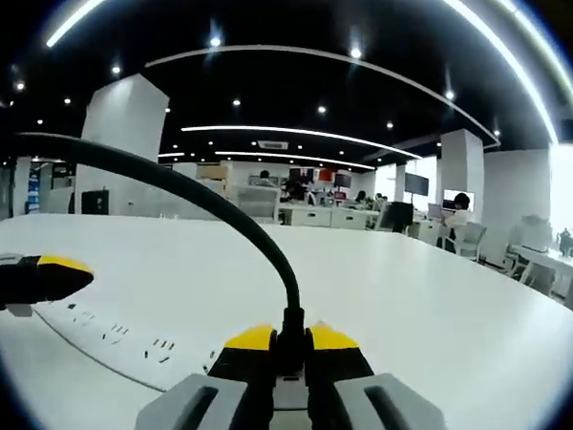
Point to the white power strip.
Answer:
[124, 338]

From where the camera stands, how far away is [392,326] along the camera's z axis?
0.15 metres

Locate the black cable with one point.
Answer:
(196,190)

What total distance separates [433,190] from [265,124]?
15.968 feet

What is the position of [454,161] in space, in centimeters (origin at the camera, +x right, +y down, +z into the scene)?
(333.6, -115.9, 291.4)

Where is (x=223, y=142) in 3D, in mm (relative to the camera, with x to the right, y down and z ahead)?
(-1630, -1906, 4895)

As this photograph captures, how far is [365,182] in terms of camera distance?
5473 mm

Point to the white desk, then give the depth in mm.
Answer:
[438, 301], 185 mm

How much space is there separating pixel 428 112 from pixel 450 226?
2323mm

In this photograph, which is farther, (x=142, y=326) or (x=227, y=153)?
(x=227, y=153)

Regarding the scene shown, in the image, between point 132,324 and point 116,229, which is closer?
point 132,324

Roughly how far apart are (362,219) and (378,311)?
2.08 m

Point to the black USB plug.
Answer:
(292, 321)

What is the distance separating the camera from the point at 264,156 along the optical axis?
4999 millimetres

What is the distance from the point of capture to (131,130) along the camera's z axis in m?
1.90

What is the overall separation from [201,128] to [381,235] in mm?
4883

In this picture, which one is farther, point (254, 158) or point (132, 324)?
point (254, 158)

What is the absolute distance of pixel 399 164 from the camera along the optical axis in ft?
17.69

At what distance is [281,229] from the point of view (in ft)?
2.04

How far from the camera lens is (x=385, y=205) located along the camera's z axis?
1930 millimetres

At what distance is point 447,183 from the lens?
10.289 ft
